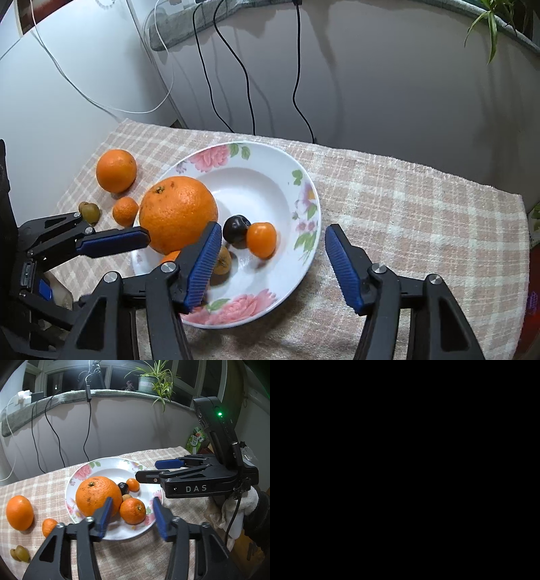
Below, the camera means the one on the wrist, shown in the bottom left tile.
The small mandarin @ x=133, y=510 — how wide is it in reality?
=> About 0.039 m
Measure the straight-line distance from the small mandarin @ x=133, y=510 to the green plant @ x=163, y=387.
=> About 0.414 m
